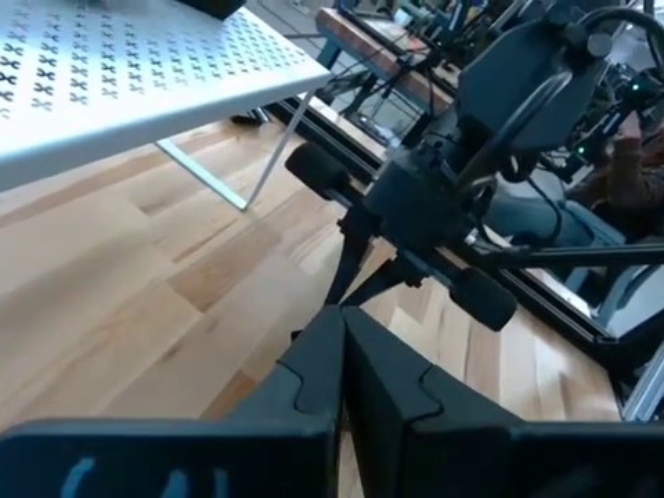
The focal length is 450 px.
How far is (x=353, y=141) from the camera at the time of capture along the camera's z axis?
0.685 m

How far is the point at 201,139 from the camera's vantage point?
1.610ft

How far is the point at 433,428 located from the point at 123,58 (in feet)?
0.682

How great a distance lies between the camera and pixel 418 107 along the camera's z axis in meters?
1.585

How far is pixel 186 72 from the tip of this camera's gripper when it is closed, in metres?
0.176

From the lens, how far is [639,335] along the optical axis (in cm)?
62.2

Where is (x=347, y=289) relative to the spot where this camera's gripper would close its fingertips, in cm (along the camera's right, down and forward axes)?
(0.8, 1.0, 22.3)

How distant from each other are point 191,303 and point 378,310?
0.634 ft

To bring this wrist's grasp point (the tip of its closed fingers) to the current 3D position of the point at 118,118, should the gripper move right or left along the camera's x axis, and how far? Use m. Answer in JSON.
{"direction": "left", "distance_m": 0.084}

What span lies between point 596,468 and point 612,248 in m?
0.646

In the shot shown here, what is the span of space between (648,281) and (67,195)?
7.445 feet

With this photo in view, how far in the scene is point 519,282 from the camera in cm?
64.3

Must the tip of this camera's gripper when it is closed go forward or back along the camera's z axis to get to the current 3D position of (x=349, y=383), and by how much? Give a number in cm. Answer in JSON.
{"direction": "back", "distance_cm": 2.2}

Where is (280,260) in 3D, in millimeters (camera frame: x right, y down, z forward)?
(-49, 11, 413)

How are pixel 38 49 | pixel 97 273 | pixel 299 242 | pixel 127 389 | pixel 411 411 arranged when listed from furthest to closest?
1. pixel 299 242
2. pixel 97 273
3. pixel 127 389
4. pixel 38 49
5. pixel 411 411

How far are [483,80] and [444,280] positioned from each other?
4.99 inches

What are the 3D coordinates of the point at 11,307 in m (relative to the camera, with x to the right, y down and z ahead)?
(-0.184, 0.034, 0.244)

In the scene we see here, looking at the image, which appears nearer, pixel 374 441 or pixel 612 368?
pixel 374 441

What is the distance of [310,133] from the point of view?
0.651 metres

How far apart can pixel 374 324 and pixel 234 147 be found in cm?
46.0

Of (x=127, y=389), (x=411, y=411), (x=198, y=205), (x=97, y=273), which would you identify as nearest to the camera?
(x=411, y=411)

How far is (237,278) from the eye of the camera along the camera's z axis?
1.200 feet

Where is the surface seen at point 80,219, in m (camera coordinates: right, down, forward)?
(-0.185, -0.022, 0.318)

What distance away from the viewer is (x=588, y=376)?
1.943 feet

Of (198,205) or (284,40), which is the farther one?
(198,205)

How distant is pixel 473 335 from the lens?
20.02 inches
